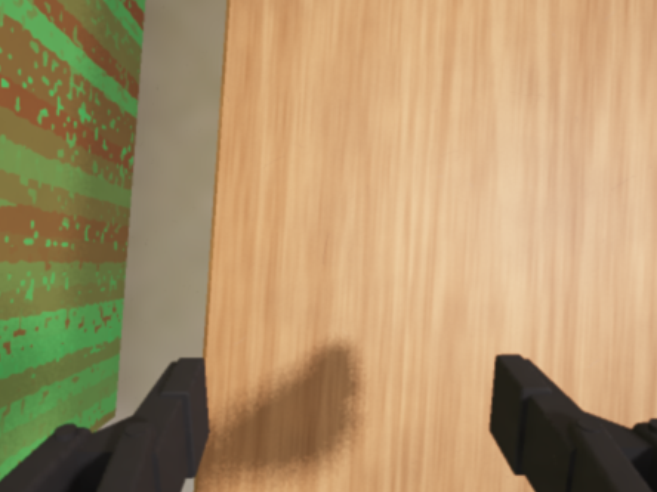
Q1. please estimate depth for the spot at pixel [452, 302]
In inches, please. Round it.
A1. 9 in

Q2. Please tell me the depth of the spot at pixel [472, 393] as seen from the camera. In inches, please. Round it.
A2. 9 in

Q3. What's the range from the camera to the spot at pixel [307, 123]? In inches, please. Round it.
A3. 9 in

